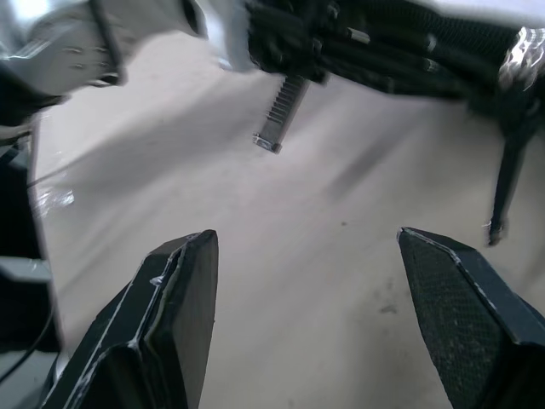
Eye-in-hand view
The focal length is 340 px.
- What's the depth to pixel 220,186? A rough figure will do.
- 221 millimetres
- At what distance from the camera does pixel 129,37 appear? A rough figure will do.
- 190 millimetres
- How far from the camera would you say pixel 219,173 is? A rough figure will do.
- 226 millimetres
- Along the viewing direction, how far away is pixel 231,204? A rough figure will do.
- 211 millimetres
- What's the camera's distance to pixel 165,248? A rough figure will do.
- 78 millimetres
